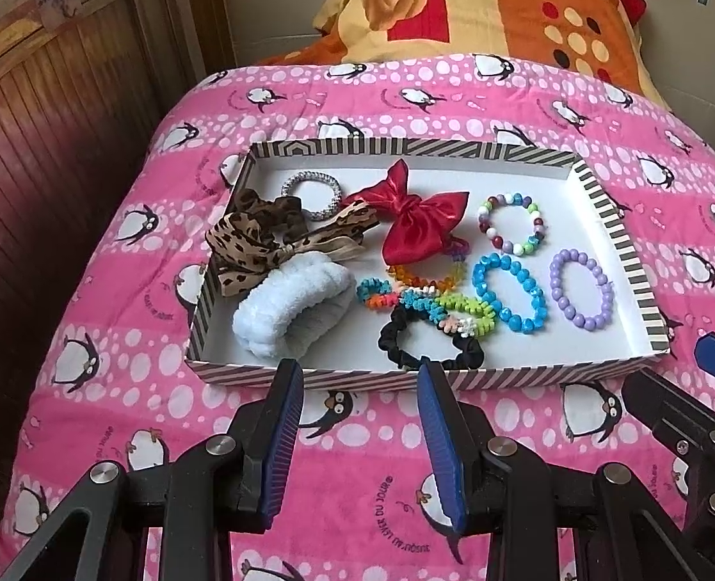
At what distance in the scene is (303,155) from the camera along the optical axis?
359 mm

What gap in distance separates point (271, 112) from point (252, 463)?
0.43 meters

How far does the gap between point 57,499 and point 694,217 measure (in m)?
0.67

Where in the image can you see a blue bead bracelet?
(511, 294)

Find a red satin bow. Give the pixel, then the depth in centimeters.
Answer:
(418, 223), 29.4 centimeters

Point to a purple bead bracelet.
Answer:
(581, 290)

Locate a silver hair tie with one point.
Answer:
(312,188)

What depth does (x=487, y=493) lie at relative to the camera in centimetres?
6.9

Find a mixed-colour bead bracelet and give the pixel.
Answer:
(514,223)

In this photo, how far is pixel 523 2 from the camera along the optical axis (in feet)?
1.45

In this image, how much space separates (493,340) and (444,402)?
18.2 centimetres

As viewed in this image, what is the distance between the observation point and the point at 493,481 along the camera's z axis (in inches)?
2.83

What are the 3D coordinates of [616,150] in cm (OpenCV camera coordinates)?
(31.3, -16.7, 37.9)

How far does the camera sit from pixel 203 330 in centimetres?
24.7

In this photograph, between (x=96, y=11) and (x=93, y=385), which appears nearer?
(x=93, y=385)

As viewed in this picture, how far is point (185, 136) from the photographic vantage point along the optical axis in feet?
1.29

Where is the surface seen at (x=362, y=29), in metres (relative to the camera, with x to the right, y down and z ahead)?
(0.008, -0.388, 0.494)

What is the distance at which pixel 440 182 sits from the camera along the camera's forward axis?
0.36 m

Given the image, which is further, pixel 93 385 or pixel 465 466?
pixel 93 385

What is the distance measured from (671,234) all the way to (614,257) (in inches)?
5.13

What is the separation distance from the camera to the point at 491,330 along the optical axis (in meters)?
0.27

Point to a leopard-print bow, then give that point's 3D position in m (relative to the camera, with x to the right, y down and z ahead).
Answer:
(261,239), at (-0.071, -0.038, 0.285)

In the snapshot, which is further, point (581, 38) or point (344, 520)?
point (581, 38)
